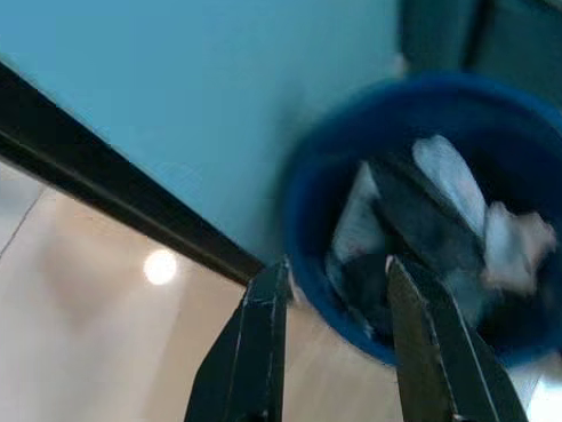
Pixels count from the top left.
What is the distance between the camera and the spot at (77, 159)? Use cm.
25.0
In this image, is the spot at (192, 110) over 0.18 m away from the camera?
yes
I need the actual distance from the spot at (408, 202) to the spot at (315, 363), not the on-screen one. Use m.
0.289
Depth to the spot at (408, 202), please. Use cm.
51.6
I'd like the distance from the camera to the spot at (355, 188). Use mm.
555
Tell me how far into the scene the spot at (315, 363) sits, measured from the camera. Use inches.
26.3
